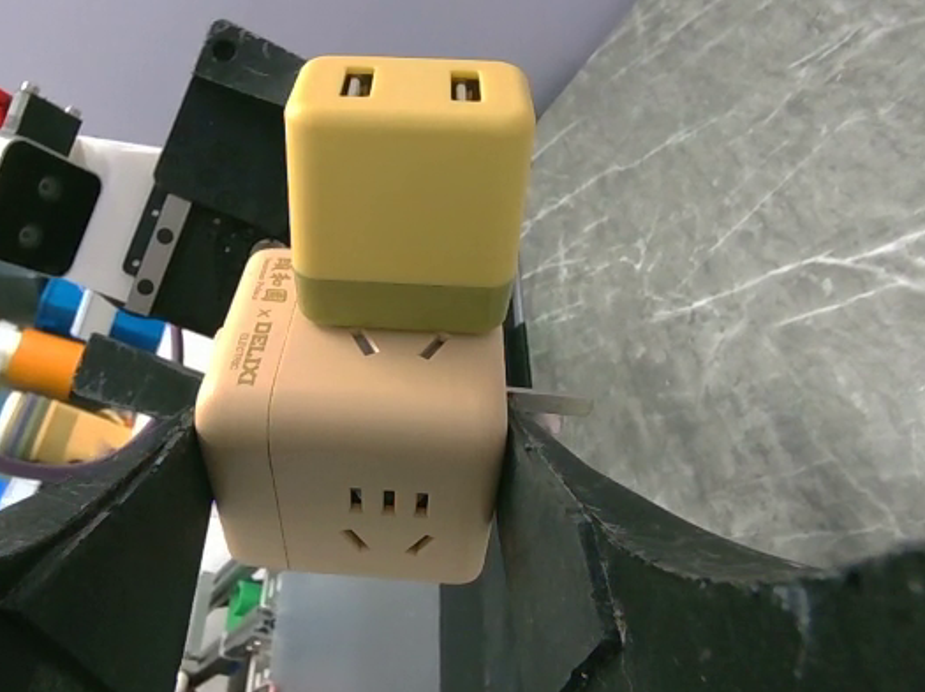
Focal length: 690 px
Would you mind estimating how wide the yellow plug seen at 409,150 is? Measure in metres. Return JSON.
Answer:
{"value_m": 0.039}
Find the distance between the yellow plug seen at 409,150 and the camera. Measure in metres. Return JSON.
Answer:
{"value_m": 0.107}
Taking depth into account, what's the distance between the yellow plug seen at 409,150 and the charger seen at 355,441? Measure in metres. Return JSON.
Answer:
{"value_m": 0.051}
